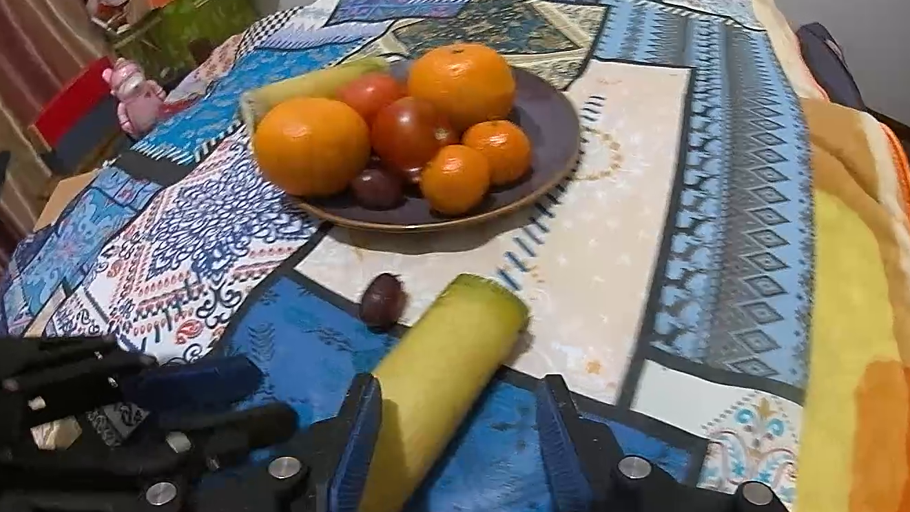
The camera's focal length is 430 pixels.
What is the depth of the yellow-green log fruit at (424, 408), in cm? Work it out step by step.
True size ≈ 3.5 cm
Endpoints: (372, 373), (455, 429)
Size in pixels = √((455 - 372)² + (429 - 373)²) = 100 px
Distance = focal length · true size / size in pixels = 430 · 3.5 / 100 = 15.1 cm
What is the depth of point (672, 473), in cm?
13.4
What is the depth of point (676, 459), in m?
0.138
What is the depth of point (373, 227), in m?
0.201
